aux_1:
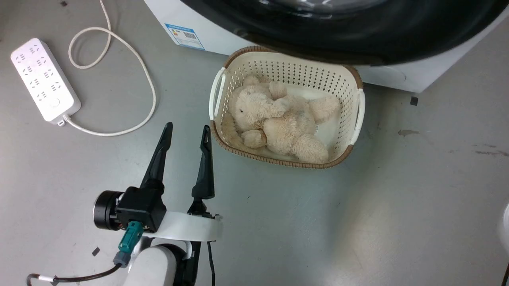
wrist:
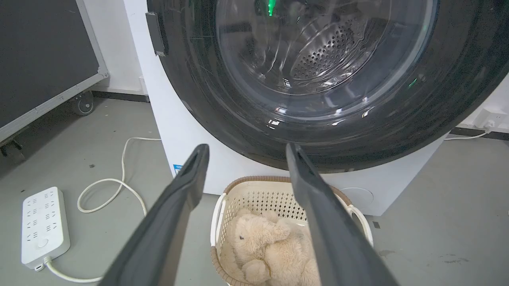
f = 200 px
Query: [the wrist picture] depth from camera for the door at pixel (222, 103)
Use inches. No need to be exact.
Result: 14
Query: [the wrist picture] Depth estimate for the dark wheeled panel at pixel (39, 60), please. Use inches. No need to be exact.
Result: 27
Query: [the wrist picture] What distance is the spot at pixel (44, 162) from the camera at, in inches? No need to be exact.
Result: 28
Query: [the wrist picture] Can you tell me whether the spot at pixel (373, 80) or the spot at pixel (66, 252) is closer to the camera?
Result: spot at pixel (373, 80)
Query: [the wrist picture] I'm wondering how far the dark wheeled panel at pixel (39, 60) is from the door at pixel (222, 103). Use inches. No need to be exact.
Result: 34
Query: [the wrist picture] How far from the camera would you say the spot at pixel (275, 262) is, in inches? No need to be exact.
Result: 15
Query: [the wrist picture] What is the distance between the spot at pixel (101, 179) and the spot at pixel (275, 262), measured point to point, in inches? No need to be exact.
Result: 26
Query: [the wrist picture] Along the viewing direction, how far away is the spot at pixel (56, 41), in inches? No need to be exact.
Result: 29
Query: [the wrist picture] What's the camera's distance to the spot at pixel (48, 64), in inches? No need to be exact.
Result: 28
